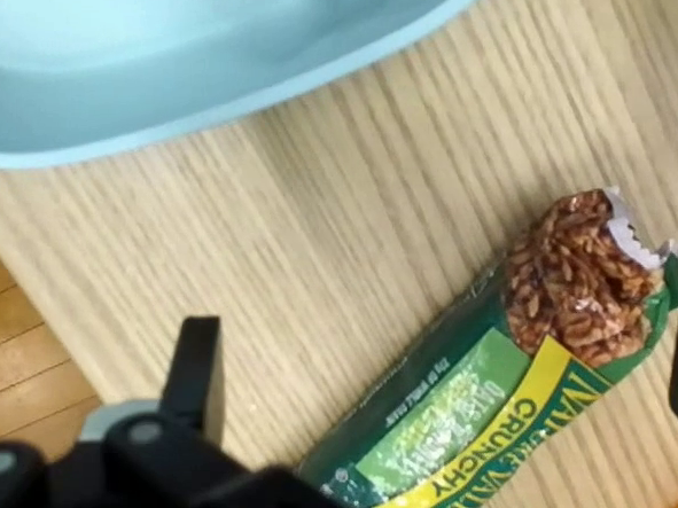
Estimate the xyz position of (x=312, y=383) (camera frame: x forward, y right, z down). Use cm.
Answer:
(23.5, -0.8, 3.6)

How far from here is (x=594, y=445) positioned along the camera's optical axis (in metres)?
0.24

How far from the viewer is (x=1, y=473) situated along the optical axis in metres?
0.10

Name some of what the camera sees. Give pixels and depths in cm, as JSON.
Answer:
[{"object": "green-wrapped granola bar", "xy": [496, 387], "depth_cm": 21.0}, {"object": "turquoise tray", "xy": [8, 101], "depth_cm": 19.9}]

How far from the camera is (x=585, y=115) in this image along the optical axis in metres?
0.21

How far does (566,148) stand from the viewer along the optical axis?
21.4 cm

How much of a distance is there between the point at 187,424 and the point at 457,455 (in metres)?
0.11

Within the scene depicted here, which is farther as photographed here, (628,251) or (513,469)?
(513,469)

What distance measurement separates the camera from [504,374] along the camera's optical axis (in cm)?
20.9

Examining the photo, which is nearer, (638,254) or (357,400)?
(638,254)

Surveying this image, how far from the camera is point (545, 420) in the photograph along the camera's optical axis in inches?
8.38

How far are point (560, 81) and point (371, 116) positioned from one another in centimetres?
4.6

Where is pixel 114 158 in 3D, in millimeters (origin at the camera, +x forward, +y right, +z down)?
(214, -58, -25)

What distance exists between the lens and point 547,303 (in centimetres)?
20.3

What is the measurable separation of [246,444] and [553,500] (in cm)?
9.0

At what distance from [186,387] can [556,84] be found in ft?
0.41

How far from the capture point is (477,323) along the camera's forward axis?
0.21 m
